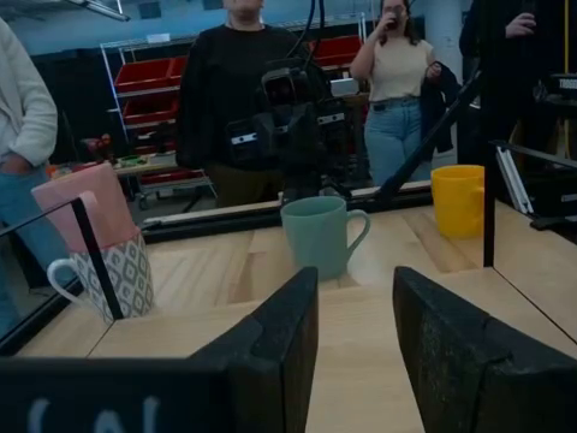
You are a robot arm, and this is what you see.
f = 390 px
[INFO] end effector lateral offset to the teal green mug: Left: 0.03 m.
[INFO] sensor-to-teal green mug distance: 0.51 m.
